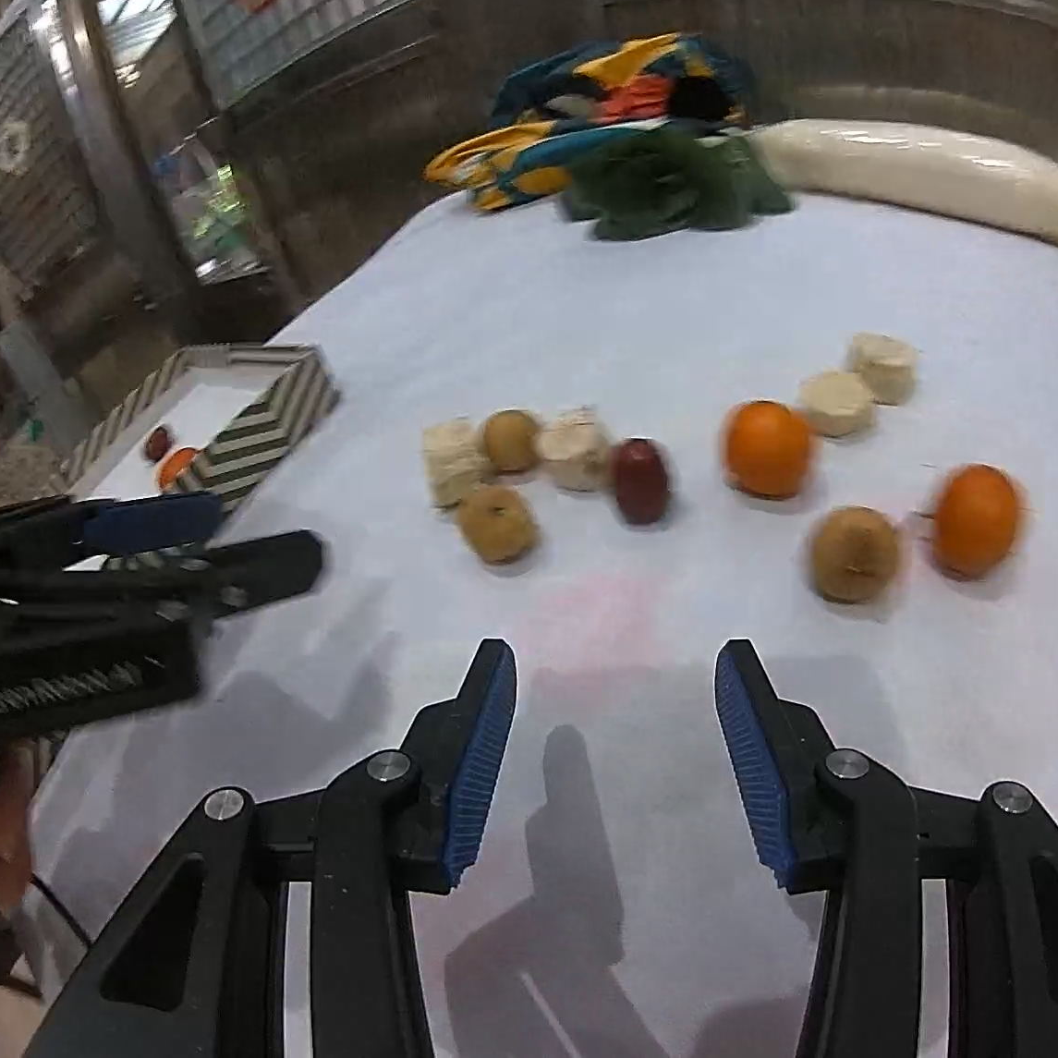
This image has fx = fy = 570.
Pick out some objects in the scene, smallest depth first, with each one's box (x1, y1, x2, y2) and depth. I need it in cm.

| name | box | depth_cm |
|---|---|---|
| small orange fruit | [932, 465, 1022, 578] | 13.6 |
| small orange fruit | [723, 401, 815, 498] | 17.1 |
| dark red date | [612, 438, 671, 525] | 17.9 |
| white cylindrical piece | [798, 370, 874, 437] | 19.4 |
| white cylindrical piece | [536, 407, 611, 492] | 19.7 |
| white cylindrical piece | [846, 333, 916, 406] | 19.9 |
| white cylindrical piece | [422, 418, 491, 507] | 20.0 |
| striped box | [64, 345, 339, 516] | 24.5 |
| green leafy vegetable | [562, 127, 792, 240] | 36.7 |
| colorful cloth | [424, 33, 750, 211] | 53.9 |

